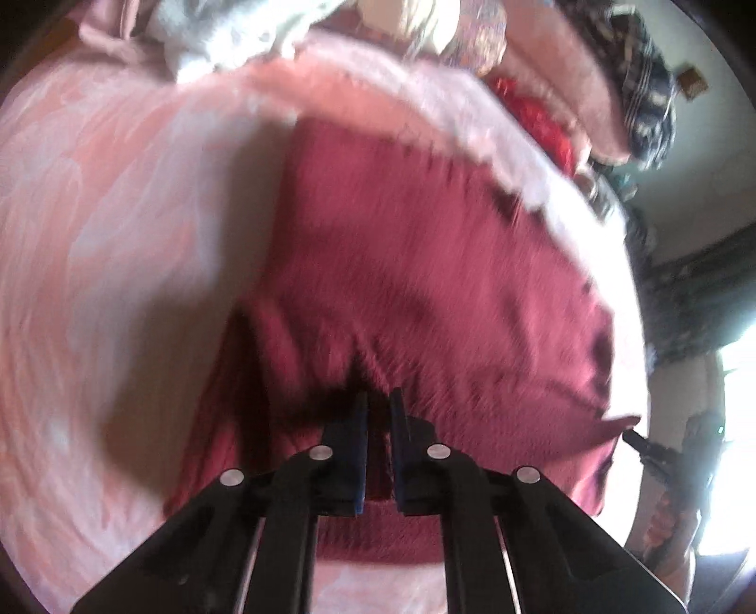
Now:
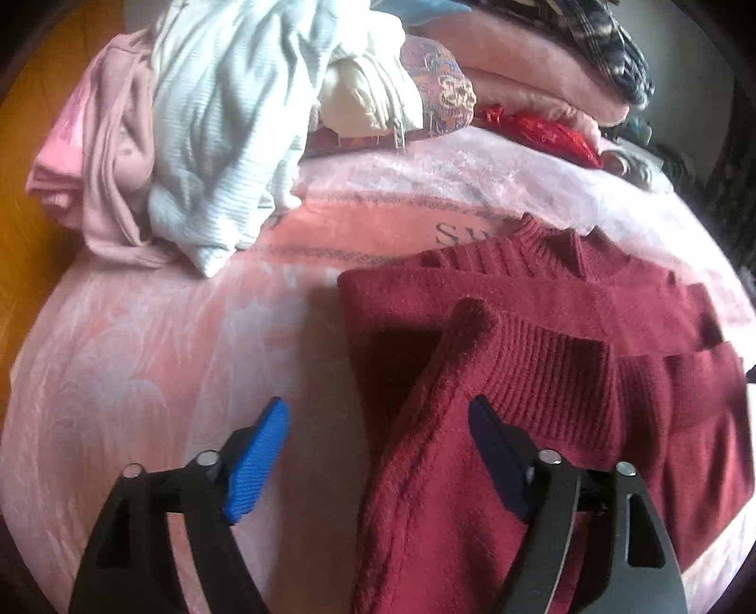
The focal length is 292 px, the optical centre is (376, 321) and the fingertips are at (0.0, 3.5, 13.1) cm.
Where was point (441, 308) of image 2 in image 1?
[380, 175]
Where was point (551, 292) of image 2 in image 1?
[480, 220]
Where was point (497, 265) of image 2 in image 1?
[442, 176]
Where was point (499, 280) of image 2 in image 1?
[440, 185]
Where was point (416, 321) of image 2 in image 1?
[355, 173]
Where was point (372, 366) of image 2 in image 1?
[302, 192]
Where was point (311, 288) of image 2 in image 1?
[268, 119]
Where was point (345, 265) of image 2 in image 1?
[309, 114]
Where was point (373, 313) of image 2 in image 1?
[320, 154]
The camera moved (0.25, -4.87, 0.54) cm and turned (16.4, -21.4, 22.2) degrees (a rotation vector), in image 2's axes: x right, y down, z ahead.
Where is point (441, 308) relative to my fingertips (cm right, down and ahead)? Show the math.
In image 1: (380, 175)
Lens distortion: too large to triangulate
Estimated depth ≈ 20.6 cm
Right of the camera = (x − centre x) × depth ÷ focal length = (441 − 376) × 20.6 ÷ 292 = 4.6 cm
Down from the camera = (y − centre y) × depth ÷ focal length = (308 − 321) × 20.6 ÷ 292 = -0.9 cm
Offset = (right, down, depth) − fingertips = (4.6, -0.9, 20.6) − (0.0, 3.5, 13.1) = (4.6, -4.4, 7.5) cm
Is that point where the fingertips would close? no
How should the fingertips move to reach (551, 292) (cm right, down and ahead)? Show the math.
In image 1: (480, 220)
Lens distortion: too large to triangulate
Estimated depth ≈ 21.7 cm
Right of the camera ≈ 14.9 cm
Down from the camera ≈ -2.5 cm
Offset = (right, down, depth) − fingertips = (14.9, -2.5, 21.7) − (0.0, 3.5, 13.1) = (14.9, -6.0, 8.6) cm
Is that point where the fingertips would close? no
